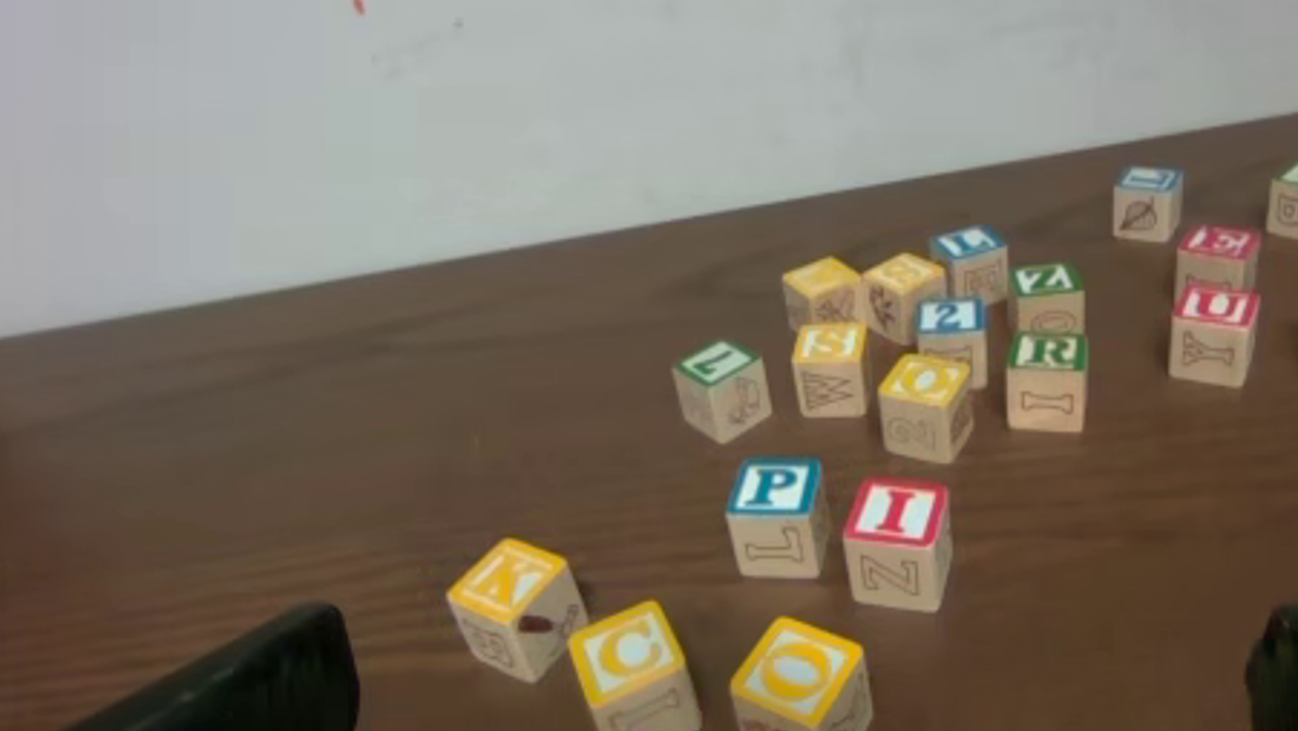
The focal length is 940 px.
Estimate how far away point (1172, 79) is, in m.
0.612
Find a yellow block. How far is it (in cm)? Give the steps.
Position in the image: (623, 648)
Endpoints: (578, 673), (670, 631)
Size in the image = sqrt((670 - 578)^2 + (673 - 631)^2) = 101 px
True size: about 2.9 cm
Distance from the camera = focal length * true size / size in the image = 940 * 2.9 / 101 = 27.0 cm
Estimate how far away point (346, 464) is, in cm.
43.8
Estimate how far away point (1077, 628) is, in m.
0.298
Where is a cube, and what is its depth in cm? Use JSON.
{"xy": [801, 677], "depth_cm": 26.2}
